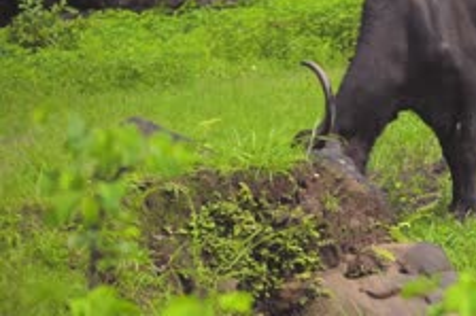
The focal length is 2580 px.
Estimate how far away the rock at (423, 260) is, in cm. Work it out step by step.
Opposite edges: (397, 262), (448, 256)
Physical size ≈ 24.9 cm
Size in the image = sqrt((448 - 397)^2 + (262 - 256)^2) = 51 px
Depth = focal length * physical size / size in the image = 2580 * 24.9 / 51 = 1259.6 cm
